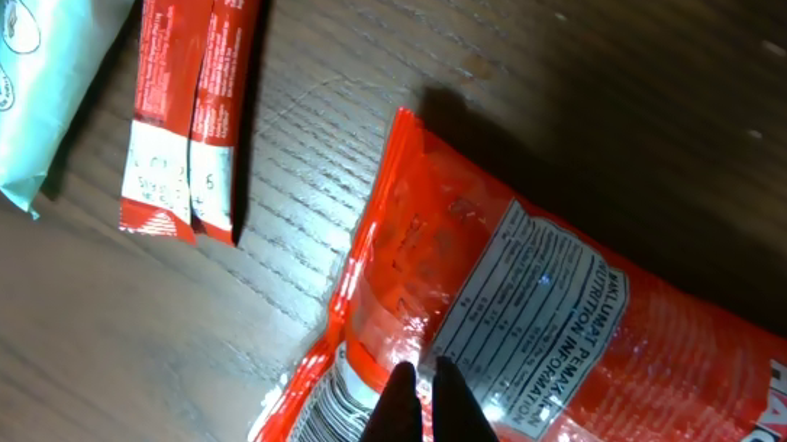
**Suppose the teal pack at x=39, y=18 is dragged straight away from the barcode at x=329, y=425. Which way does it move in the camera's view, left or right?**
left

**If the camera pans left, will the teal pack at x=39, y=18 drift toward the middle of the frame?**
yes

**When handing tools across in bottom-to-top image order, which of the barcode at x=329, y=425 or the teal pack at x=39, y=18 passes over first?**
the barcode

